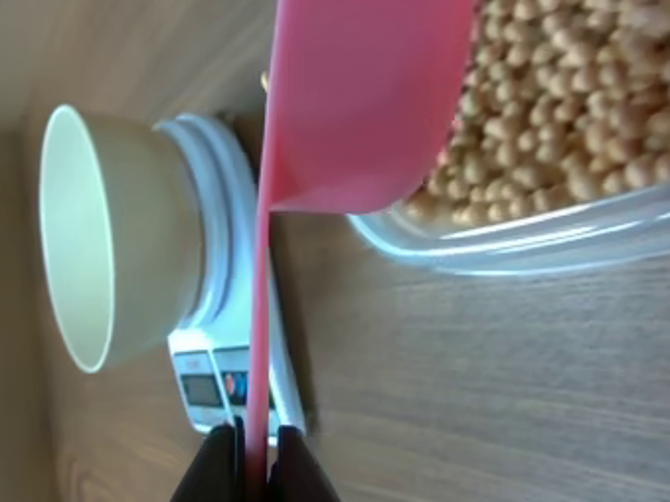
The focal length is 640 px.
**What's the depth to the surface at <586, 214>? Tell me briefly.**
Roughly 14.8 centimetres from the viewpoint.

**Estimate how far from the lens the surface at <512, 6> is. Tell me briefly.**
It's about 17.2 centimetres away.

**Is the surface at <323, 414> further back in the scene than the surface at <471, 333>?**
Yes

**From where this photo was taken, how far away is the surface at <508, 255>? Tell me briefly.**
Around 16.2 centimetres.

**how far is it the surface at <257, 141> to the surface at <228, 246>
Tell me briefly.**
Estimated: 7.0 centimetres.

